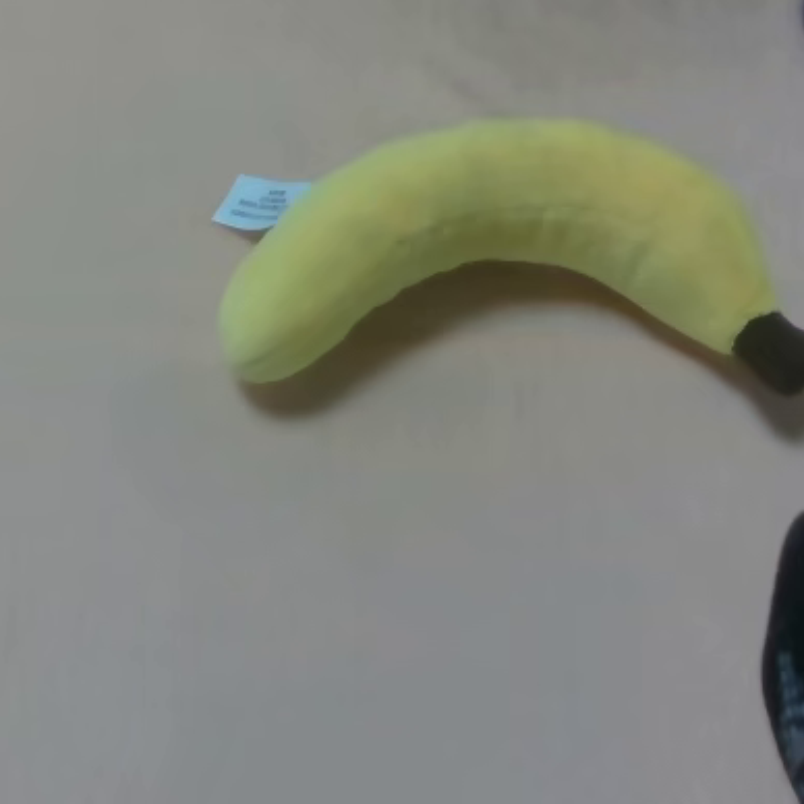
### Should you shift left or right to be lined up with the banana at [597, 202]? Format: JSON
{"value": "right"}

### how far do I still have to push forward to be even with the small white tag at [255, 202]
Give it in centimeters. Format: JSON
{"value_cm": 30.7}

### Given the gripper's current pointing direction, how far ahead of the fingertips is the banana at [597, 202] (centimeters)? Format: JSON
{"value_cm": 26.1}

